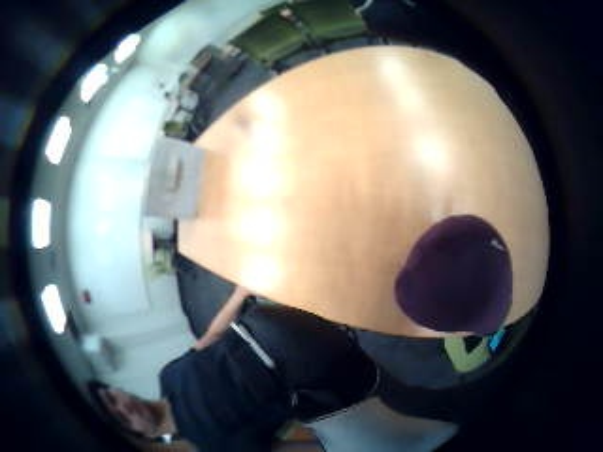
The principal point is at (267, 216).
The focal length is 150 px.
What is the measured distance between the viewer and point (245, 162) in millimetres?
283

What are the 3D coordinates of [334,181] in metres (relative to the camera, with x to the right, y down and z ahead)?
(0.084, -0.044, 0.173)

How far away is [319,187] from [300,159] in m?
0.055

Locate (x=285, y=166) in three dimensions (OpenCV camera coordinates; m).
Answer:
(0.028, -0.078, 0.223)

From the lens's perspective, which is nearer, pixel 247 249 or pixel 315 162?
pixel 315 162

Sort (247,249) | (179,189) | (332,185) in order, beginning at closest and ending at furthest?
(332,185) < (247,249) < (179,189)

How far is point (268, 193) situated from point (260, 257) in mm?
110

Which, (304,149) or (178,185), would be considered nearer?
(304,149)

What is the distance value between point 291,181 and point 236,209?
5.17 inches

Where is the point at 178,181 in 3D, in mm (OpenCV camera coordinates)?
(-248, -96, 357)

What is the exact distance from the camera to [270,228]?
9.27 inches

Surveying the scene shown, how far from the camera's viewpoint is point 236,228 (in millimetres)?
289

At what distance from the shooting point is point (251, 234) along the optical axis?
0.262 m

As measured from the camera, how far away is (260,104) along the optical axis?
0.887 ft

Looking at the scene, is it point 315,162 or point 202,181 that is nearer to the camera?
point 315,162

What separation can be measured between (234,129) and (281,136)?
0.528ft

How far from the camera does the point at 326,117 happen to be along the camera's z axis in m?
0.179

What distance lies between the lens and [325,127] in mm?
181

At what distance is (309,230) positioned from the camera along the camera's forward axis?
0.192 m

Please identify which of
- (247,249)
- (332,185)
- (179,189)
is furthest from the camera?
(179,189)

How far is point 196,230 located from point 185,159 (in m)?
0.215

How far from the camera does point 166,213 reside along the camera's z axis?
342mm

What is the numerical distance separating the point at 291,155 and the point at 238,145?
0.491 feet
